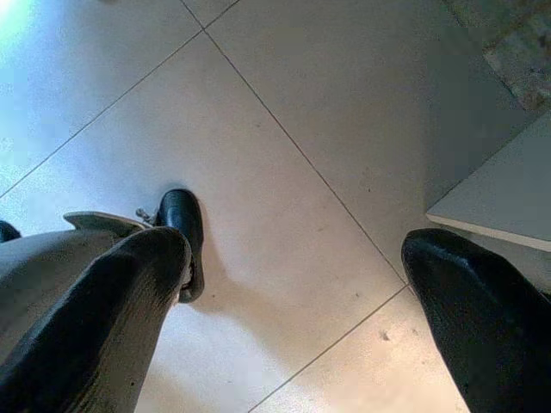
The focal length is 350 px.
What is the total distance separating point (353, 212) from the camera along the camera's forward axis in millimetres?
633

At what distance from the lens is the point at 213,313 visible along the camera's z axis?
63.8 cm

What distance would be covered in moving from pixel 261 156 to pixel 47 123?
0.361 m

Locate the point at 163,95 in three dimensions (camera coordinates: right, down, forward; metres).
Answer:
(-0.182, -0.183, 0.585)

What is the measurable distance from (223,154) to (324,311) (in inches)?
13.68

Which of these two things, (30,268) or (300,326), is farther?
(300,326)

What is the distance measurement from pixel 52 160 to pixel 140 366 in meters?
0.621

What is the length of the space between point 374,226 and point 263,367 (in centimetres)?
34.1

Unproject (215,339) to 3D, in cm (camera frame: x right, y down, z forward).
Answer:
(-10.2, 25.2, 64.5)

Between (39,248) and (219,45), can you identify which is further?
(219,45)

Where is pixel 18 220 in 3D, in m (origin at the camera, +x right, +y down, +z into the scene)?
(-0.434, 0.028, 0.598)

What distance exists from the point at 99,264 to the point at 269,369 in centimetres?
66.6

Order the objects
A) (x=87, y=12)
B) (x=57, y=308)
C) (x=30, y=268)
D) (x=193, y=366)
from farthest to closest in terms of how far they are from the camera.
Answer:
1. (x=193, y=366)
2. (x=87, y=12)
3. (x=30, y=268)
4. (x=57, y=308)

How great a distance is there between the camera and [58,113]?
57.9 centimetres

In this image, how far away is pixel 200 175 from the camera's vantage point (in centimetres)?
60.5

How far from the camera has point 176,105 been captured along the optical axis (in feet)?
1.931

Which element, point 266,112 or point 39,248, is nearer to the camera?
point 39,248

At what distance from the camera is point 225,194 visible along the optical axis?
0.612 m

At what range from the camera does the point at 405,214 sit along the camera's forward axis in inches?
25.22

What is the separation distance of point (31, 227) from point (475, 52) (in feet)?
2.790

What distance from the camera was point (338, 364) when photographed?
0.670 meters

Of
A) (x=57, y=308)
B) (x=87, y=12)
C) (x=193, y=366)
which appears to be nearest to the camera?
(x=57, y=308)

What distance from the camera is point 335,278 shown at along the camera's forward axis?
647mm
